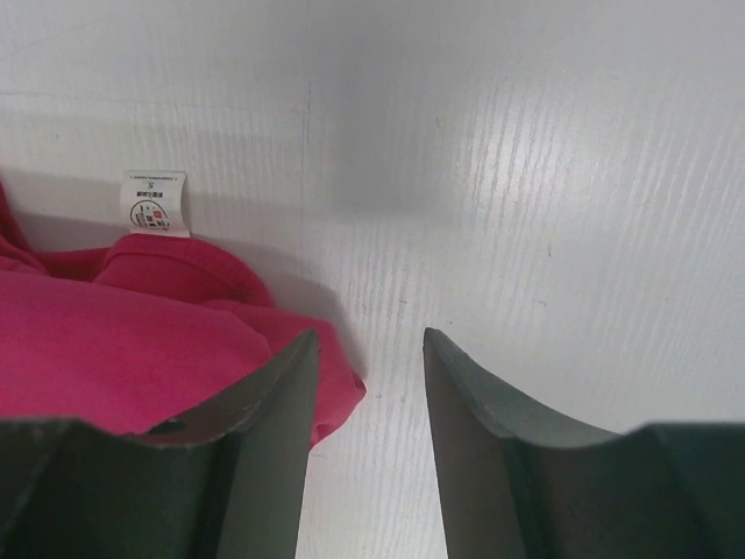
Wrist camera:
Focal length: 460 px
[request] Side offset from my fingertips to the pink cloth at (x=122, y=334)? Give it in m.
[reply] Looks like 0.08m to the left.
